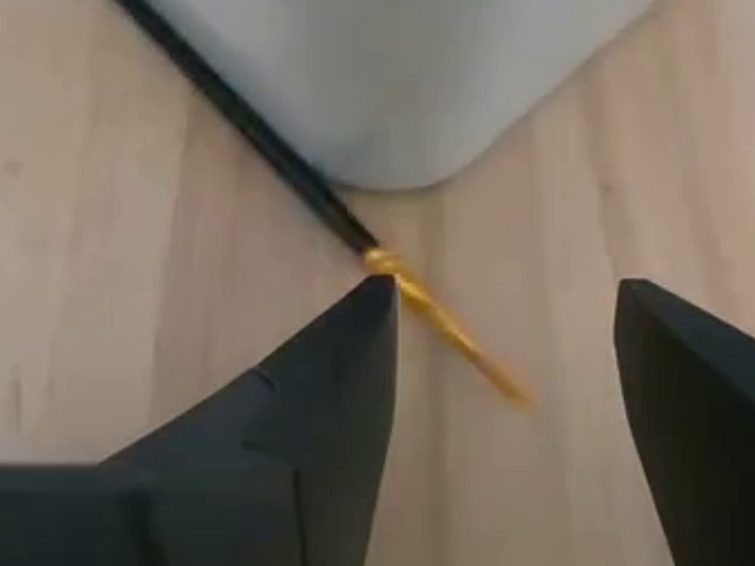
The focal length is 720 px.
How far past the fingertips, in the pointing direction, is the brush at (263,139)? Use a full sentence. Along the tool axis, the brush at (263,139) sits beyond the tool tip by 48 millimeters.
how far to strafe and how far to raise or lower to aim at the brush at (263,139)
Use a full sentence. To point right at the brush at (263,139), I need to shift 48 millimeters to the left and 22 millimeters up.
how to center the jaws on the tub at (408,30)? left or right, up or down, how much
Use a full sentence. Depth aside, aligning with the tub at (408,30) needs a move of 16 millimeters to the left and 47 millimeters up.
